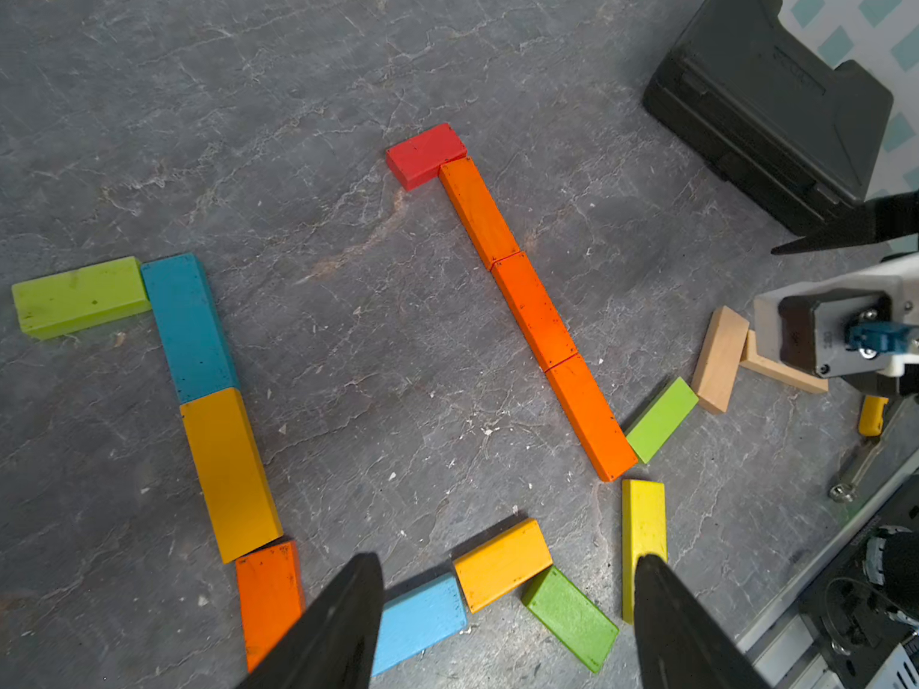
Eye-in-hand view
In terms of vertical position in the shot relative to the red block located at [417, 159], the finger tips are further down.
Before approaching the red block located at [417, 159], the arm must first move 6.9cm to the left and 7.0cm up.
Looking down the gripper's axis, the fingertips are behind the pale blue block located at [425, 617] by 8.4cm.
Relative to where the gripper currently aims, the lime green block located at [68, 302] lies 25.6cm to the left and 0.5cm up.
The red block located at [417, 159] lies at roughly 32.5cm from the camera.
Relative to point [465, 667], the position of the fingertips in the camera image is higher.
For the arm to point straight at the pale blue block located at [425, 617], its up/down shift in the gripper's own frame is 15.4cm down.
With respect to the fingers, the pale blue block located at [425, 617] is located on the left.
